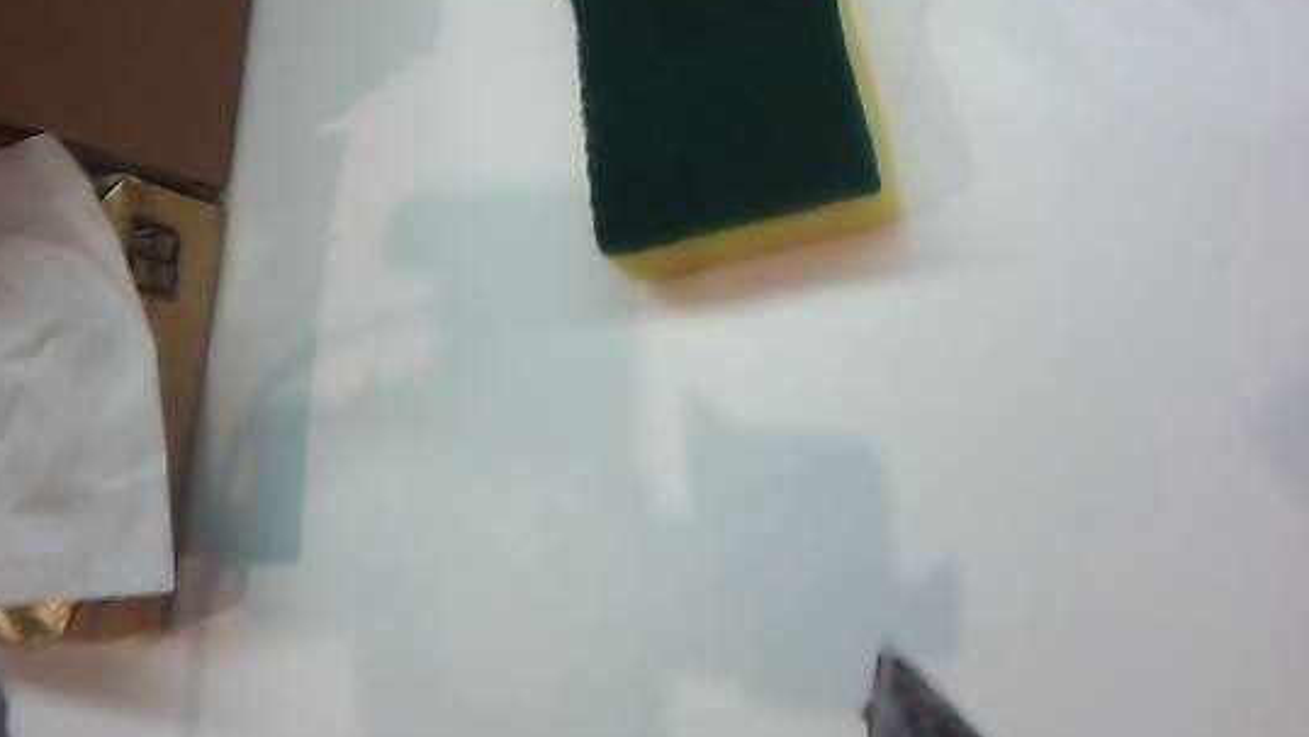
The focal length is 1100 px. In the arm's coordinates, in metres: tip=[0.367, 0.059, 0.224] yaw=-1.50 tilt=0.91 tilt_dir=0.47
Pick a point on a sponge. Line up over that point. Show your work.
Sponge: at (733, 130)
Spot straight below the gripper: (881, 595)
Gap right in the picture: about -0.021 m
Gap up in the picture: about 0.107 m
Picture right, in the arm's axes = (cos(yaw), sin(yaw)) = (cos(-1.50), sin(-1.50)) = (0.071, -0.997)
Picture up, in the arm's axes = (-sin(yaw), cos(yaw)) = (0.997, 0.071)
Move = gap right * picture right + gap up * picture up = -0.021 * (0.071, -0.997) + 0.107 * (0.997, 0.071) = (0.105, 0.029) m
Goal = tip + move = (0.367, 0.059) + (0.105, 0.029) = (0.472, 0.088) m
Distance to move = sqrt(0.105^2 + 0.029^2) = 0.109 m
Lined up already (within 0.02 m)? 0.109 >= 0.02, so no
